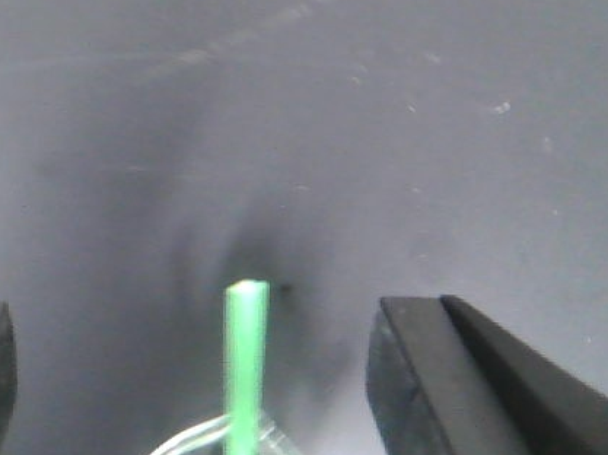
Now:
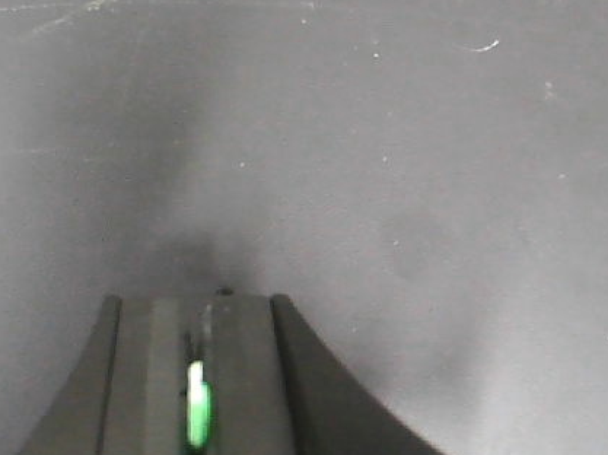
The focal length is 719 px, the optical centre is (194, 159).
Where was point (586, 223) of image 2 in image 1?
[574, 251]
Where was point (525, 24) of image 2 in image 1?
[530, 91]
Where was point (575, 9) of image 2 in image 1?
[570, 82]
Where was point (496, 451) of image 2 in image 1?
hidden
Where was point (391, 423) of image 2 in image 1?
on the gripper
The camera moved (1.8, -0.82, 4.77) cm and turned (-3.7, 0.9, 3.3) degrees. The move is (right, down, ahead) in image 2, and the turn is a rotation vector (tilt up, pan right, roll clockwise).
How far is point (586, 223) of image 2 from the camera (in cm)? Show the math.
Same point in image 1: (574, 251)
Lens distortion: small
Corrected for the turn = (574, 251) rotated by (3.7, -0.9, -3.3) degrees = (561, 182)
Disparity in y = 182 - 223 = -41 px
Pixels from centre = 182 - 159 = 23 px
Depth = (focal length * move down - pixels from centre * move ahead) / disparity = (719 * (-0.82) - 23 * 4.77) / (-41) = (-589.58 - 109.71) / (-41) = -699.29 / (-41) = 17.1 cm
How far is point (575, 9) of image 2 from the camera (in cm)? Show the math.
Same point in image 1: (570, 82)
Lens distortion: small
Corrected for the turn = (570, 82) rotated by (3.7, -0.9, -3.3) degrees = (553, 14)
Disparity in x = 553 - 575 = -22 px
Pixels from centre = 553 - 194 = 359 px
Depth = (focal length * move right - pixels from centre * move ahead) / disparity = (719 * 1.8 - 359 * 4.77) / (-22) = (1294.2 - 1712.43) / (-22) = -418.23 / (-22) = 19.0 cm
